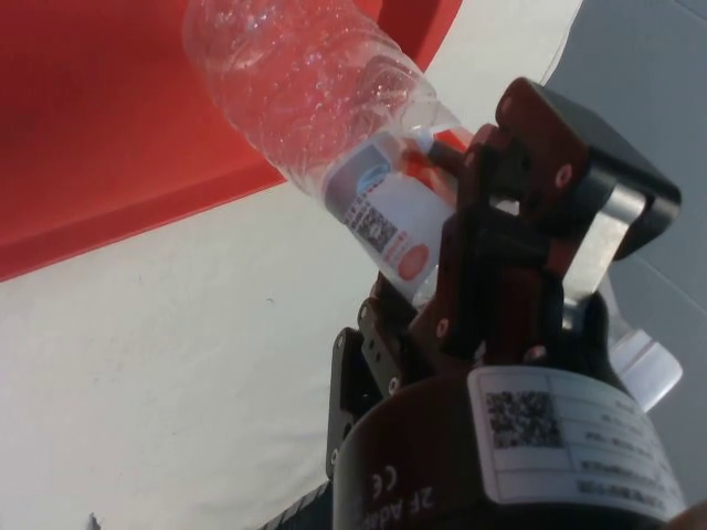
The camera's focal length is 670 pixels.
The distance from the camera to the surface at (108,233) comes out to 13 in.
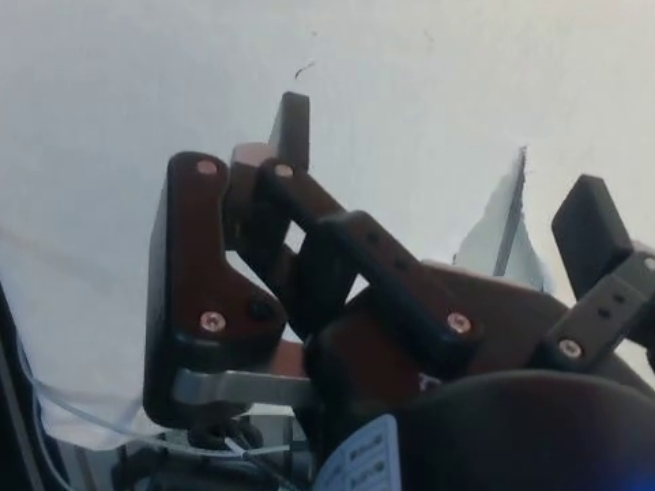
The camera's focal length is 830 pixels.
The distance from the camera to the white cloth near (105,106) comes out to 21 in.
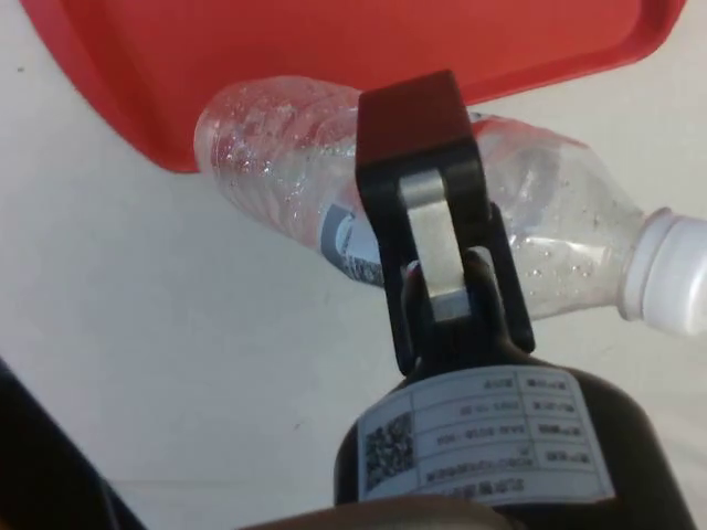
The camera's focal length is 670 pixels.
The distance from the camera to the surface at (567,332) comes out to 24 in.
